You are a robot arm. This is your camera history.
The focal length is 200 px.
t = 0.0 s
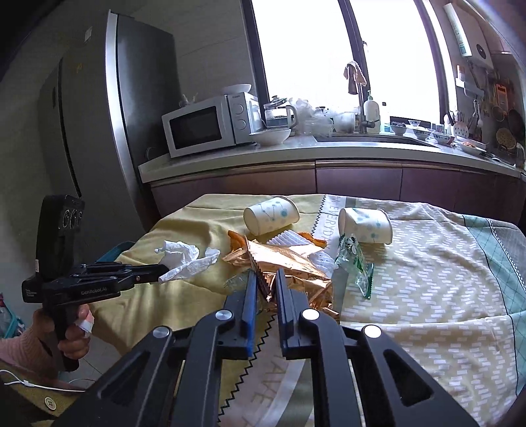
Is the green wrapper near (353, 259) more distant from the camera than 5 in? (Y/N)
Y
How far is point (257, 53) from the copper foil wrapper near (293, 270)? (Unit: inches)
54.8 in
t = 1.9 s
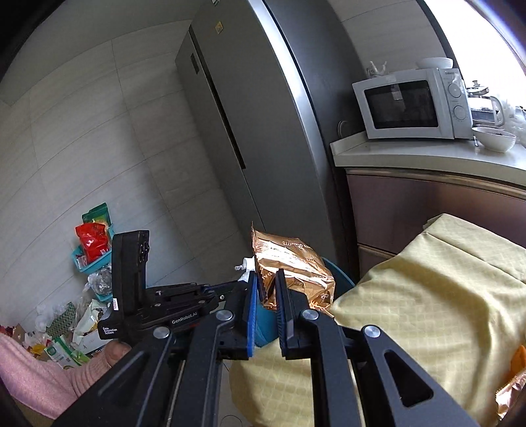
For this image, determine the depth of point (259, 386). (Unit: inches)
6.6 in
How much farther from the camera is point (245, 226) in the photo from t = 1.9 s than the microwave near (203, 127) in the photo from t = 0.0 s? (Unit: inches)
22.8 in
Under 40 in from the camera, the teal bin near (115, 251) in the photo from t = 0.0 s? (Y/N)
Y
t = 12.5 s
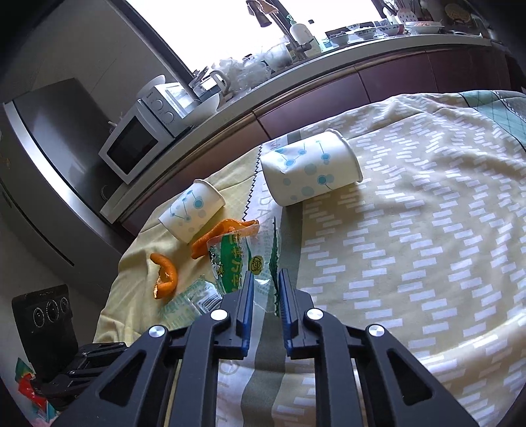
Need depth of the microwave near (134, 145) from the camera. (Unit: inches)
27.1 in
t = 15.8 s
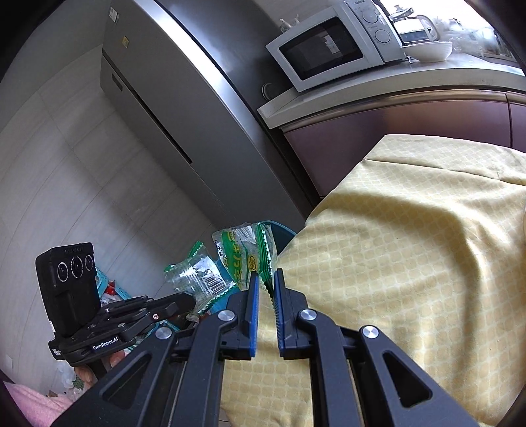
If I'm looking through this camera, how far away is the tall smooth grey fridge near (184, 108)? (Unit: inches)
24.8 in
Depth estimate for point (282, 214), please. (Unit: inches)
33.3 in
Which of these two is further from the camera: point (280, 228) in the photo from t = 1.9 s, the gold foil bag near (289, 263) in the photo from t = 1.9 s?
Point (280, 228) in the photo from t = 1.9 s
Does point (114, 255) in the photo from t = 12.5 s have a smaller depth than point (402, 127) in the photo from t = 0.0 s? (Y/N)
Y
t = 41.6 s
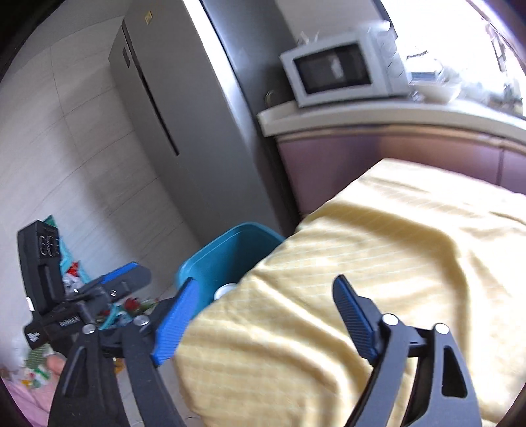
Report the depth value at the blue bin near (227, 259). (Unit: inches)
16.6 in
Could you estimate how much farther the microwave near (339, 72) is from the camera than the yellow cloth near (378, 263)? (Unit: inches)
13.2 in
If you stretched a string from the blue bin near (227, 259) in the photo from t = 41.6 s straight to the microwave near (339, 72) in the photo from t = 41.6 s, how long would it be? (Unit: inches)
27.8 in
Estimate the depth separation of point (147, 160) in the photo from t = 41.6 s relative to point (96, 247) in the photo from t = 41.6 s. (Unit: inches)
8.0 in
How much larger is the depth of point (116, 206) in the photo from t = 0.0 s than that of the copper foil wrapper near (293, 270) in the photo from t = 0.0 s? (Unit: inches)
25.0 in
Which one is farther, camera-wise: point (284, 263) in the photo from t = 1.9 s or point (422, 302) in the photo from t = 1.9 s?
Point (422, 302) in the photo from t = 1.9 s
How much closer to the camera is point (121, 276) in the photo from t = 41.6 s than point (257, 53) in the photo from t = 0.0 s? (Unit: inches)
29.3 in
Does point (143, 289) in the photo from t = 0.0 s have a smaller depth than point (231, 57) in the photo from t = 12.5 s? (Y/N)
Y
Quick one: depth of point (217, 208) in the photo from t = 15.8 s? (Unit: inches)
47.8 in
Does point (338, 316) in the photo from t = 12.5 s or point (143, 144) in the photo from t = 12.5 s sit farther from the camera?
Point (143, 144) in the photo from t = 12.5 s
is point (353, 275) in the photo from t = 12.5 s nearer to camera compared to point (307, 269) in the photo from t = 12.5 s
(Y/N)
Y
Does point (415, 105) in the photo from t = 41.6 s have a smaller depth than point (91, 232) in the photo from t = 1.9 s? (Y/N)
Y
